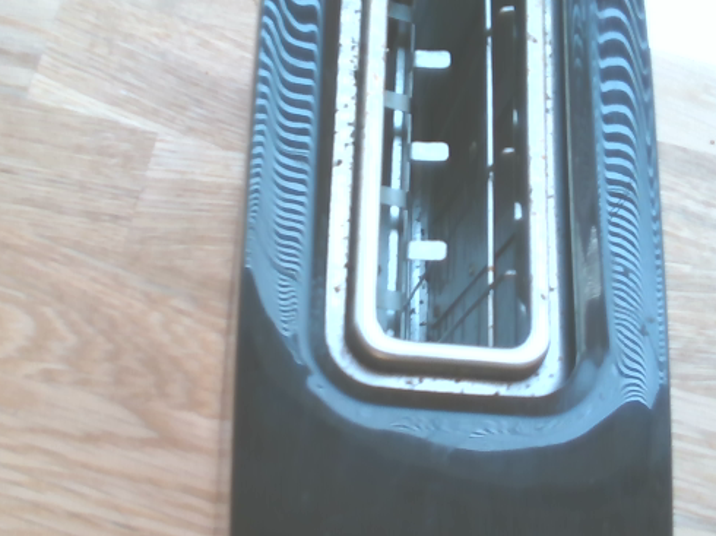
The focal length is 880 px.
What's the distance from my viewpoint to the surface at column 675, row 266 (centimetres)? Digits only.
35.4
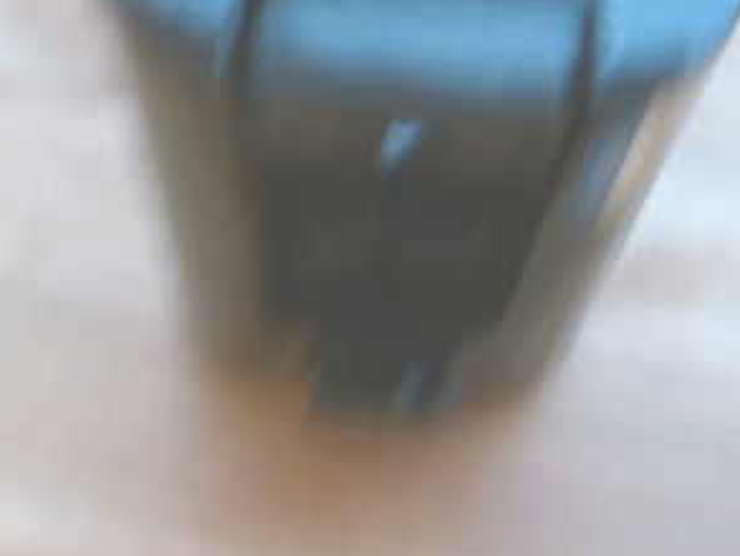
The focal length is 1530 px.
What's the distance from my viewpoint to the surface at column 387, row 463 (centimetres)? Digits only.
31.9
